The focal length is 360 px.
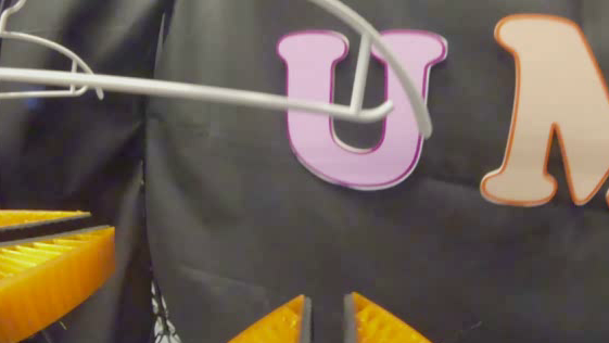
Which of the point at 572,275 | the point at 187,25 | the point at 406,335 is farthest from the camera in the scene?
the point at 187,25

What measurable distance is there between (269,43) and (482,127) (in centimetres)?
29.1

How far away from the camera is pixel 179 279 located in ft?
1.73

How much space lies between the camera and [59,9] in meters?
0.34

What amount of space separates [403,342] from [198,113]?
1.539ft

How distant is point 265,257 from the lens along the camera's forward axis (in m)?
0.49

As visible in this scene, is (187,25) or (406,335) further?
(187,25)

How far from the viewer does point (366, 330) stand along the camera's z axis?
10.6 cm

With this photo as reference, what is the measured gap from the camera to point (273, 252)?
0.48m

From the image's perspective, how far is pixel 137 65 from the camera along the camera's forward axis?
475 millimetres

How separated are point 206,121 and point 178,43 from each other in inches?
5.84

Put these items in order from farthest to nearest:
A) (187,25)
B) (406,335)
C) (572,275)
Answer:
1. (187,25)
2. (572,275)
3. (406,335)

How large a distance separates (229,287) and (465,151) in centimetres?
40.6

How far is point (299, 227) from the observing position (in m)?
0.46

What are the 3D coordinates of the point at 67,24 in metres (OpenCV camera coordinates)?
(-0.334, -0.224, 0.359)

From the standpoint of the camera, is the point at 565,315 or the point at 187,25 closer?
the point at 565,315

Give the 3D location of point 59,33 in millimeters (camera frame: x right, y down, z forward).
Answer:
(-342, -208, 353)

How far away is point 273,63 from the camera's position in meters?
0.43

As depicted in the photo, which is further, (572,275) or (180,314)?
(180,314)

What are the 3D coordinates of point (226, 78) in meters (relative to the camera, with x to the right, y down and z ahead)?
(-0.110, -0.145, 0.459)

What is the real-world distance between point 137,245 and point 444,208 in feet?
1.59

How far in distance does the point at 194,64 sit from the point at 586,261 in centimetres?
62.3

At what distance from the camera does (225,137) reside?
48.5 cm
